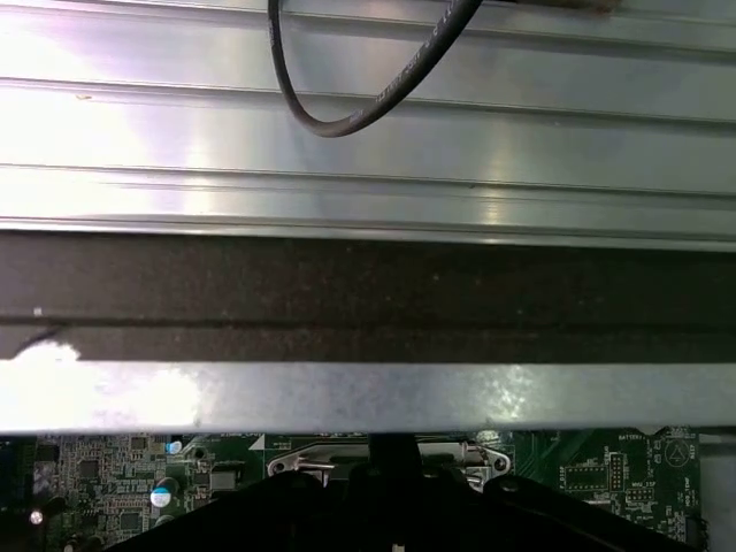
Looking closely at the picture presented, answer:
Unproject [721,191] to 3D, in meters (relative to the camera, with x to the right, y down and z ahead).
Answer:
(0.208, -0.055, 0.263)

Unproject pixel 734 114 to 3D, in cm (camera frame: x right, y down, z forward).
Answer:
(21.4, -9.9, 26.2)

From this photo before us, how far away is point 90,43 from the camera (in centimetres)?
22.0

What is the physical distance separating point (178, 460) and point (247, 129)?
0.158 meters

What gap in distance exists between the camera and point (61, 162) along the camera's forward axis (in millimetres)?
220

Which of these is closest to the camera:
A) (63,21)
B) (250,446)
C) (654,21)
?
(250,446)

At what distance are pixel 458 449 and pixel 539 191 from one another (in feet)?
0.480

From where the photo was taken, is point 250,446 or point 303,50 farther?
point 303,50

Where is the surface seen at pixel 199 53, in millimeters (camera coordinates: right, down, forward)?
(-83, -115, 225)

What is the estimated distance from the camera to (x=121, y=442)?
0.185 metres

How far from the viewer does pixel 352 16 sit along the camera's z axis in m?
0.233

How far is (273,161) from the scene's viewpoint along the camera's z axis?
23.2cm

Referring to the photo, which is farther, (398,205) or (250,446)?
(398,205)

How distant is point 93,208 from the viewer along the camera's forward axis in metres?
0.223

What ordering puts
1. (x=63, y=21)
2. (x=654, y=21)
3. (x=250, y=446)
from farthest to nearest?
(x=654, y=21) > (x=63, y=21) > (x=250, y=446)

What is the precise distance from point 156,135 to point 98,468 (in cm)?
15.5

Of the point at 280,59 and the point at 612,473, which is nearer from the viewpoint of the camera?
the point at 612,473

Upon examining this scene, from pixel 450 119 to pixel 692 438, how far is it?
0.646 feet

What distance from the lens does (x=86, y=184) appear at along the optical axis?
222 millimetres

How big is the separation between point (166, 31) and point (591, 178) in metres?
0.237

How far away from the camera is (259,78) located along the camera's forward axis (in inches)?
9.01

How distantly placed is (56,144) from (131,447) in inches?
5.89

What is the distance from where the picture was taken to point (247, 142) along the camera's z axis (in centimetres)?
23.0
